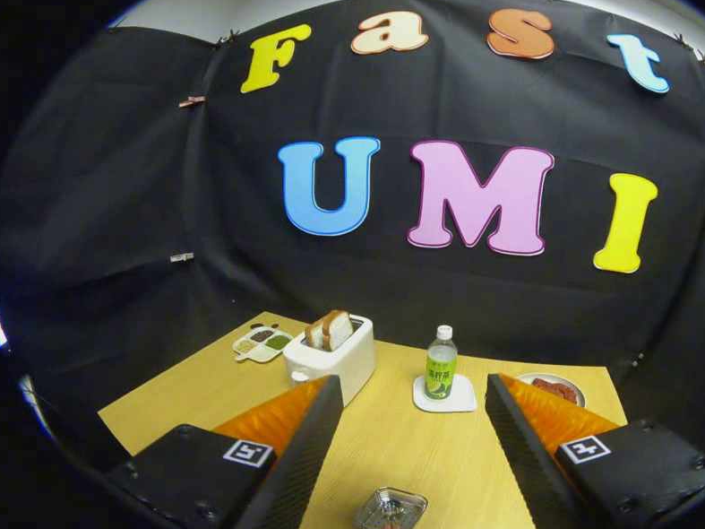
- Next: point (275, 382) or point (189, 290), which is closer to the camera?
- point (275, 382)
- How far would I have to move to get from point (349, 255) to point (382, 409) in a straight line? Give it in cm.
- 48.6 cm
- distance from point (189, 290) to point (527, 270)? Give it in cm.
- 125.5 cm
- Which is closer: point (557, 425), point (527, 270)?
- point (557, 425)
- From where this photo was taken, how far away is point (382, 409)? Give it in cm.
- 56.1 cm
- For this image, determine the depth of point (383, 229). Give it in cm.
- 78.1 cm
